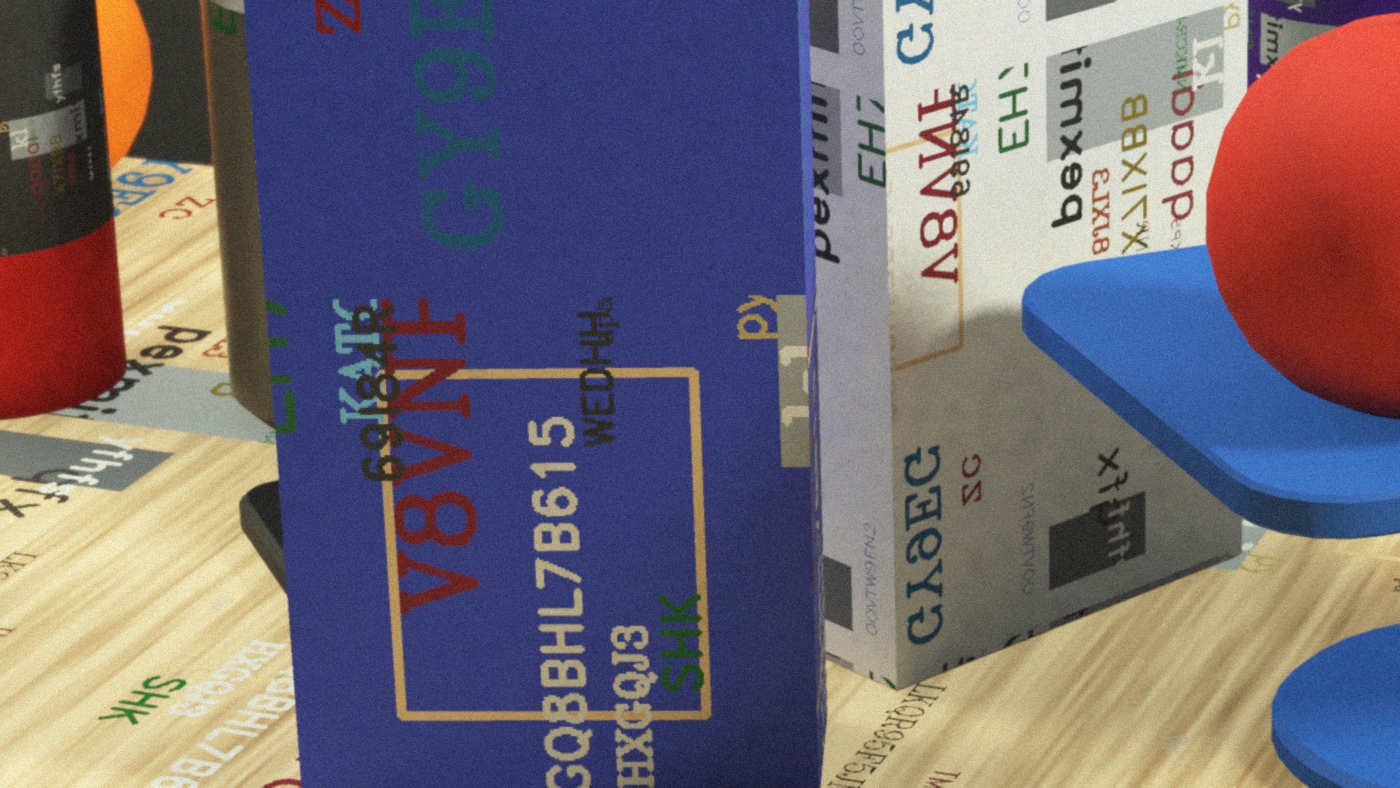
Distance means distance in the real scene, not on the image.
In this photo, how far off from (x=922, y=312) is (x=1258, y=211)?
0.389 feet

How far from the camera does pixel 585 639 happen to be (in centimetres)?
83.0

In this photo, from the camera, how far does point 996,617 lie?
2.946 ft

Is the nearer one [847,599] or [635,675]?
[635,675]

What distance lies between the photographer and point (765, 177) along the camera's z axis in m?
0.795

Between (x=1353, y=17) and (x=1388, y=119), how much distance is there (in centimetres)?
19.4

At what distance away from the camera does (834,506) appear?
885 millimetres

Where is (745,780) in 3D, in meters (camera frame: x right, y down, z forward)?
(0.009, 0.072, 0.838)

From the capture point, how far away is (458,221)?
802 millimetres

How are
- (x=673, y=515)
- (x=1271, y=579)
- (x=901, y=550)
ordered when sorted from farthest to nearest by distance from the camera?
(x=1271, y=579), (x=901, y=550), (x=673, y=515)

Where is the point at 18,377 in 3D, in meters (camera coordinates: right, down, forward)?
(-0.159, -0.004, 1.040)

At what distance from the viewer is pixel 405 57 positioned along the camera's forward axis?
0.792 m

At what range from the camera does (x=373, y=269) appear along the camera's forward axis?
80.6 centimetres

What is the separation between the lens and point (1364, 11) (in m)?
0.934

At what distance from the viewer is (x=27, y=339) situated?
103.8 cm

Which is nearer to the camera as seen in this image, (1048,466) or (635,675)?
(635,675)

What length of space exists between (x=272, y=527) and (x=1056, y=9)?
21.1 centimetres

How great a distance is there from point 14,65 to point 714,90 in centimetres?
27.6

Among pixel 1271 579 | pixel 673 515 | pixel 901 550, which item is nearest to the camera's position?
pixel 673 515

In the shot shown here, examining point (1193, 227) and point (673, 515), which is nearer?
point (673, 515)

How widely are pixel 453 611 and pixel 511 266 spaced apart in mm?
69

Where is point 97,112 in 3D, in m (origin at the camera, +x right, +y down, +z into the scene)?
(-0.140, -0.065, 1.040)

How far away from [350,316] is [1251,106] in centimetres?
16.7
